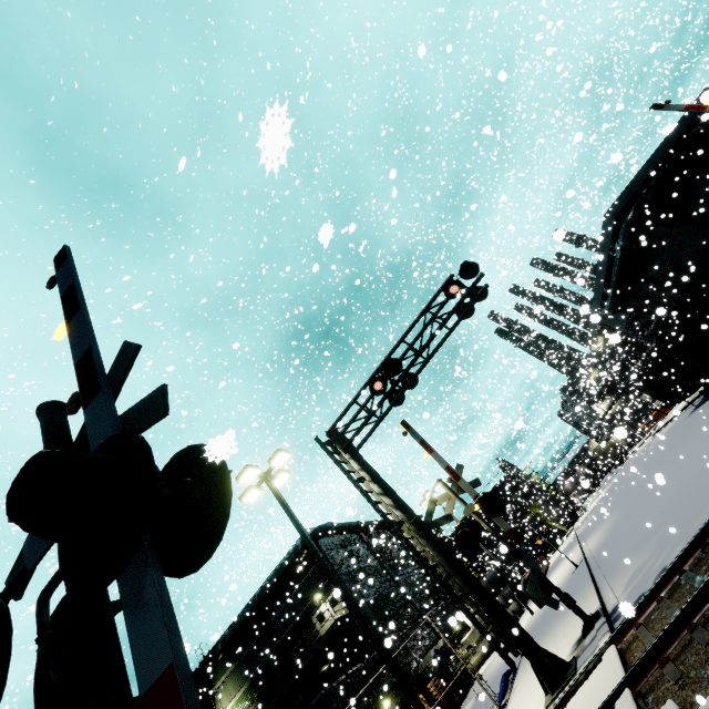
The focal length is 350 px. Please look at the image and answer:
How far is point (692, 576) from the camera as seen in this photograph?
6414 millimetres

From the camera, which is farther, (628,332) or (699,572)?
(628,332)

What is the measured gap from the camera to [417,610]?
31.2m

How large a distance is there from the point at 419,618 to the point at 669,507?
2570 centimetres

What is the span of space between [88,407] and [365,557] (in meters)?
36.1

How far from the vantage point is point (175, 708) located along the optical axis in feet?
4.82

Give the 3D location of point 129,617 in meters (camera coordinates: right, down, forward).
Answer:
(-1.12, 1.31, 1.76)

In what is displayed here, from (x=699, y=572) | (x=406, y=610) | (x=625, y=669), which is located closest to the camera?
(x=625, y=669)

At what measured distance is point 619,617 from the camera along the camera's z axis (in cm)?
850

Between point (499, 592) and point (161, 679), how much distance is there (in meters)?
40.5

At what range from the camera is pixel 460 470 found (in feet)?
39.3

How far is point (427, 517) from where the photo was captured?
36.3 ft

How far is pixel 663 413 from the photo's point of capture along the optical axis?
48.4 meters

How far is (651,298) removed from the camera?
99.5 ft

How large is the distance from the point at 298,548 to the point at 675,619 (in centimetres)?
2752

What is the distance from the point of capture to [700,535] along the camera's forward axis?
6863 millimetres

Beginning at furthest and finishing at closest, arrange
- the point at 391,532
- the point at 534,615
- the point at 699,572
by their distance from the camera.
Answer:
the point at 391,532, the point at 534,615, the point at 699,572

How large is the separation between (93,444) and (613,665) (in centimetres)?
872

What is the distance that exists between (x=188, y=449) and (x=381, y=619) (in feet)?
103

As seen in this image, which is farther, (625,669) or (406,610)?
(406,610)

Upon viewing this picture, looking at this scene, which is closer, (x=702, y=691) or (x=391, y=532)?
(x=702, y=691)

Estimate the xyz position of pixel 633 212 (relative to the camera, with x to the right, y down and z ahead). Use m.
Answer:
(18.30, -9.35, 23.28)

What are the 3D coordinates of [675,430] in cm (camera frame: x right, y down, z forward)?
(2546, 602, 2814)
